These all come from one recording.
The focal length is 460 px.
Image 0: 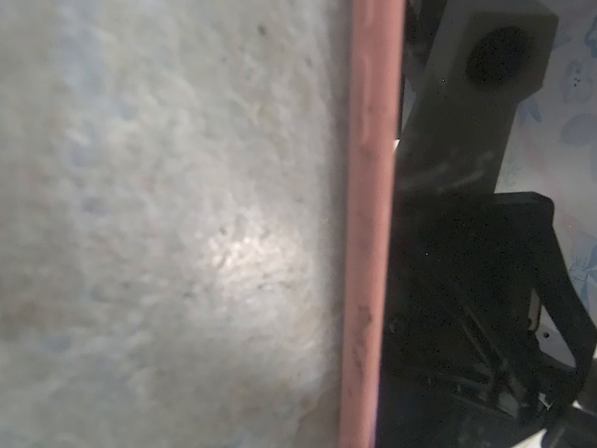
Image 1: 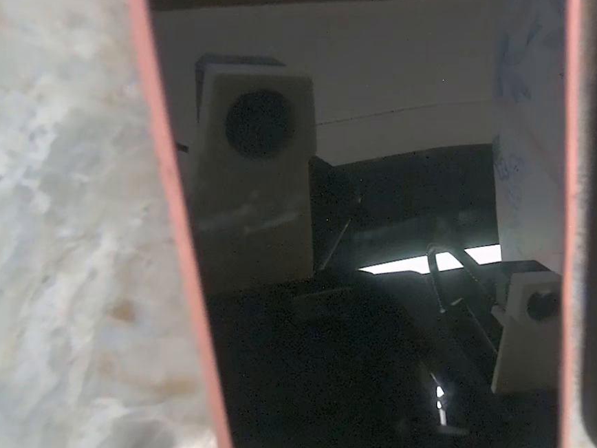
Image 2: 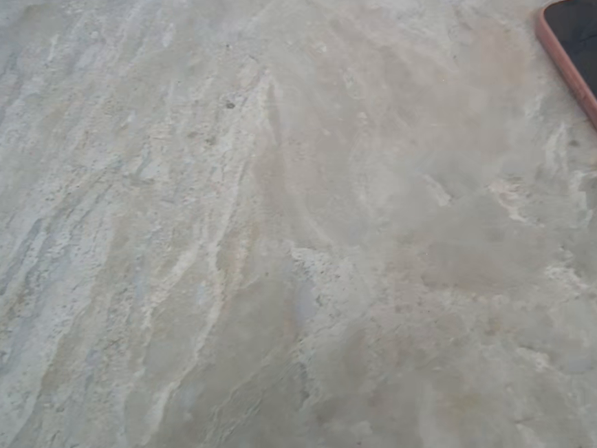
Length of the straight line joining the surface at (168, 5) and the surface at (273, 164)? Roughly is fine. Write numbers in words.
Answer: Seventeen centimetres
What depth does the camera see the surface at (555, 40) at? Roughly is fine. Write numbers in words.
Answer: Twenty-six centimetres
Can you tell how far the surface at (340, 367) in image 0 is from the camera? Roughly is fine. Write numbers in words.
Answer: Nine centimetres
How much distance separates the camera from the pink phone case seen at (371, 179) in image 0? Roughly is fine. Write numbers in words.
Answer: Seven centimetres
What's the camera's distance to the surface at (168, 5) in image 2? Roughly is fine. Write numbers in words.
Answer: Thirty-six centimetres
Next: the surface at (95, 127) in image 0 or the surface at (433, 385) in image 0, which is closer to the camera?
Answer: The surface at (95, 127) in image 0
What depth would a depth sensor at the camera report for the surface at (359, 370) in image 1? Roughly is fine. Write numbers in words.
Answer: Nine centimetres
